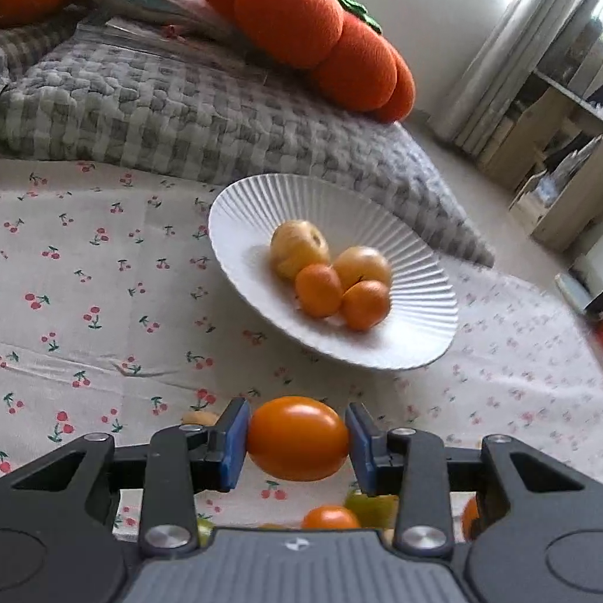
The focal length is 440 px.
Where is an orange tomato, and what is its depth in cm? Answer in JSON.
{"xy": [298, 439], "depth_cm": 12.9}
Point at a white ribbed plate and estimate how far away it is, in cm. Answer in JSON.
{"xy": [418, 330], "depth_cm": 33.1}
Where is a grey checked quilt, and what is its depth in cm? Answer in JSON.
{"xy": [100, 102], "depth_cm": 33.1}
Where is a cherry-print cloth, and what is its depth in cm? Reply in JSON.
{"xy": [52, 302], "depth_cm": 25.3}
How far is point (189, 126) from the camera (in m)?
0.371
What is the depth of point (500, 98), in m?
2.023
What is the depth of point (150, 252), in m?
0.317
